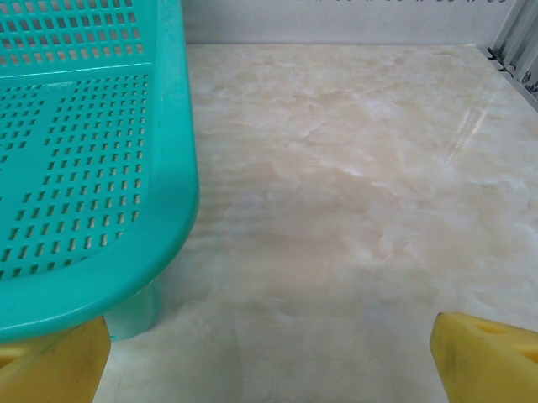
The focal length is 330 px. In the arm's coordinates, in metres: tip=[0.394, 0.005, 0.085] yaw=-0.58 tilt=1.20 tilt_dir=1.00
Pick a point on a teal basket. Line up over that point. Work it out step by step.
Teal basket: pixel (99, 178)
Where the gripper would land: (272, 396)
Offset right in the image: about -0.117 m
Offset up in the image: about 0.130 m
Image right, in the arm's axes = (cos(yaw), sin(yaw)) = (cos(-0.58), sin(-0.58)) = (0.836, -0.548)
Image up, in the arm's axes = (-sin(yaw), cos(yaw)) = (0.548, 0.836)
Move = offset right * image right + offset up * image up = -0.117 * (0.836, -0.548) + 0.130 * (0.548, 0.836) = (-0.027, 0.173) m
Target = tip + move = (0.394, 0.005) + (-0.027, 0.173) = (0.367, 0.178) m
Length of the move = sqrt((-0.027)^2 + 0.173^2) = 0.175 m
Lined up before the move (within 0.02 m)? 0.175 >= 0.02, so no
